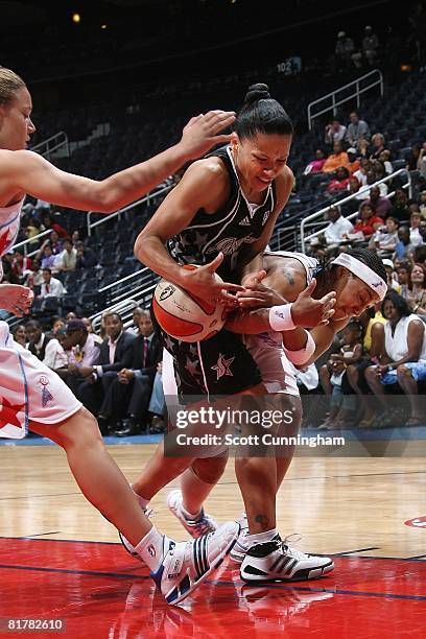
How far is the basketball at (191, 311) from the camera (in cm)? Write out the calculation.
Edges: (152, 297), (222, 327)
Actual span ~ 26.7 cm
Span in the image = sqrt((222 - 152)**2 + (327 - 297)**2) = 76 px
Focal length ~ 1020 px
Distance from the camera = focal length * actual span / span in the image = 1020 * 26.7 / 76 = 358.3 cm
